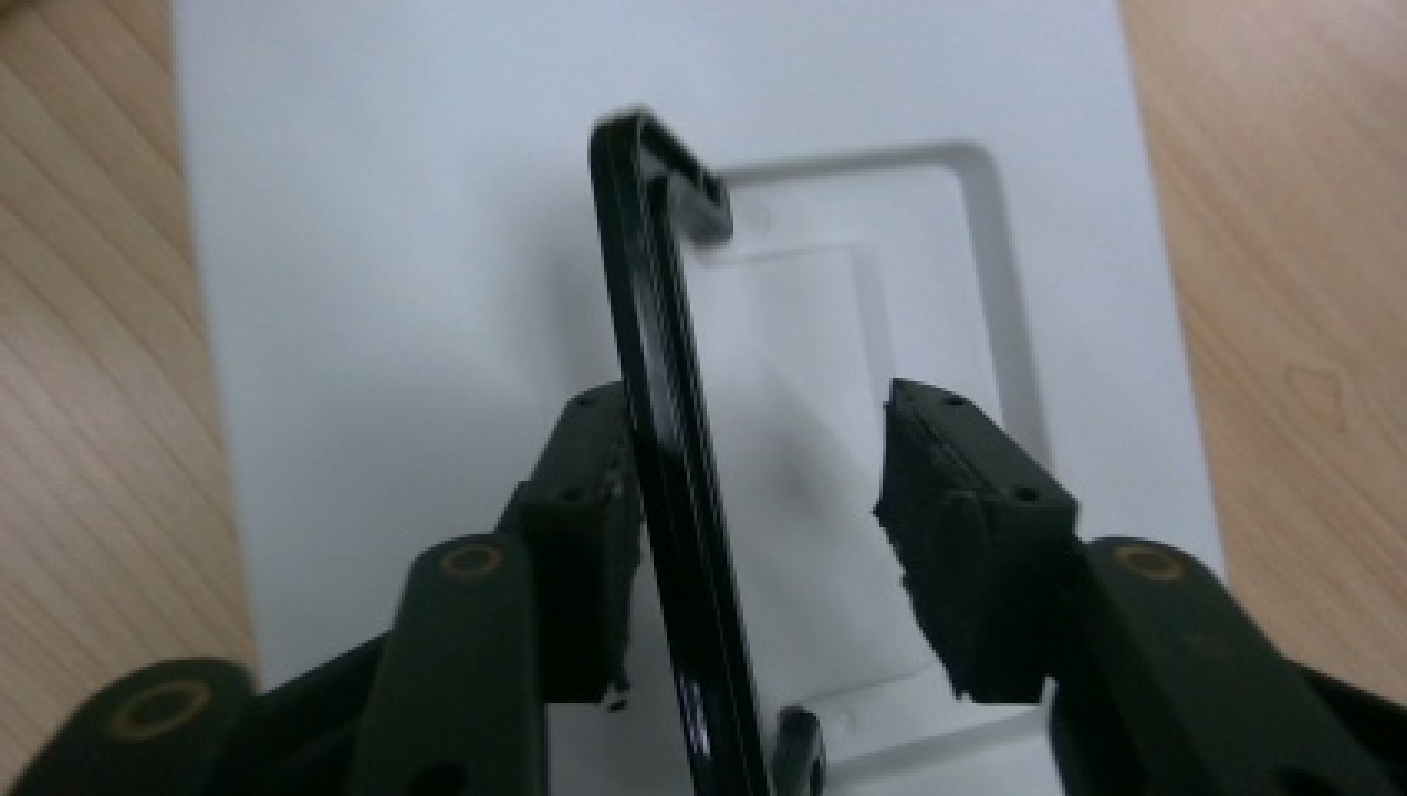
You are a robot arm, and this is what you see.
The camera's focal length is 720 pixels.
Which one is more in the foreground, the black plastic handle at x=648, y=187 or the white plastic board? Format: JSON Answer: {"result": "black plastic handle"}
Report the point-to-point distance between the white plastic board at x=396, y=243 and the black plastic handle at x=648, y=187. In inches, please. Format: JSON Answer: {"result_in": 2.2}
